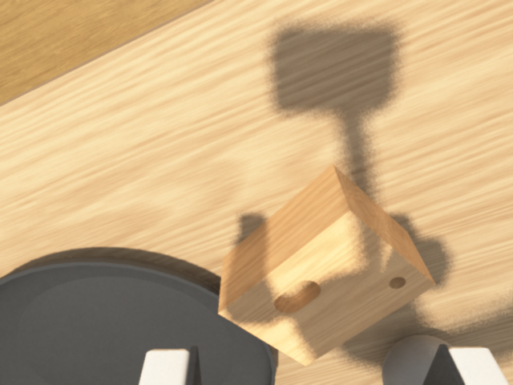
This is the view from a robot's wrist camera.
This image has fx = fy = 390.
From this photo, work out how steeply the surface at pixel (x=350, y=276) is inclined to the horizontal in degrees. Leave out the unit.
0
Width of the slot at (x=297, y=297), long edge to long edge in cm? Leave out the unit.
1.8
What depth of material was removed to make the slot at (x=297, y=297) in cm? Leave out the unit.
1.3
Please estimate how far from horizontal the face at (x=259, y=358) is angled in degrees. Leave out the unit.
28
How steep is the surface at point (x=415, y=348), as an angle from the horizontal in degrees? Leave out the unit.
77
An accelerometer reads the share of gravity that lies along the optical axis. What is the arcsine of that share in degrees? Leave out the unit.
58
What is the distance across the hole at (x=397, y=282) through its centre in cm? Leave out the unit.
1.0
